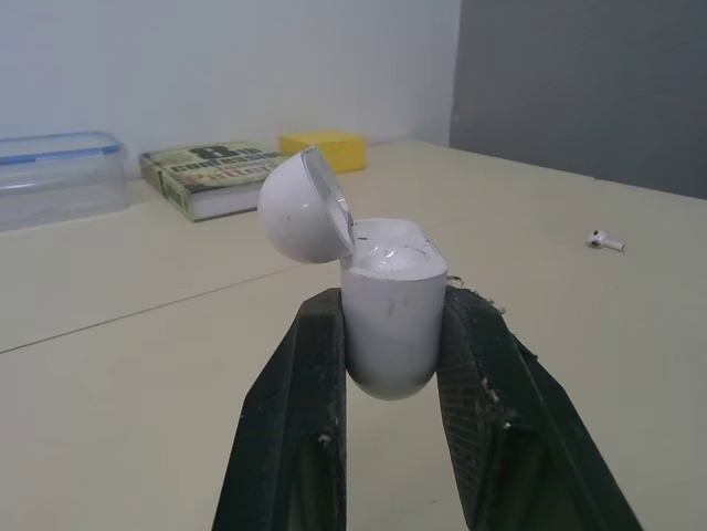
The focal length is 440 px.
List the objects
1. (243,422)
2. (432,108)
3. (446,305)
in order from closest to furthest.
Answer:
(243,422), (446,305), (432,108)

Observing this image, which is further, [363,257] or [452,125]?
[452,125]

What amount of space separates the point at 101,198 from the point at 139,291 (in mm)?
214

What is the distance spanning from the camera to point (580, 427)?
62 mm

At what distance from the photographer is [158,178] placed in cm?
53.8

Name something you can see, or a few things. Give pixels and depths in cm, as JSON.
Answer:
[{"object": "case", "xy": [387, 322], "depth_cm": 7.7}, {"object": "lid", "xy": [301, 206], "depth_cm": 7.4}]

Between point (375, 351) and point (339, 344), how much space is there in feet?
0.03

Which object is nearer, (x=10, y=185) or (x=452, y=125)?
(x=10, y=185)

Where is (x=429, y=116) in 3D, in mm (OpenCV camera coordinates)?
(156, -317, 907)

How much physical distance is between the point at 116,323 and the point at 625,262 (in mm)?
401

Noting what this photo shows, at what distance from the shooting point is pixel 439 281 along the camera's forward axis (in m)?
0.08

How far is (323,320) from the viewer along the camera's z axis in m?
0.08

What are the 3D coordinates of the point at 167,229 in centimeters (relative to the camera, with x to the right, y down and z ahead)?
(-19.1, -3.9, 43.9)

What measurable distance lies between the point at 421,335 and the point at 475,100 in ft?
2.96

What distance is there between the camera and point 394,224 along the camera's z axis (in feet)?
0.29

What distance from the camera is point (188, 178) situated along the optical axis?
48.8 cm

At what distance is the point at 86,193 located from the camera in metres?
0.46

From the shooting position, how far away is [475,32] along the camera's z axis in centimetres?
83.7
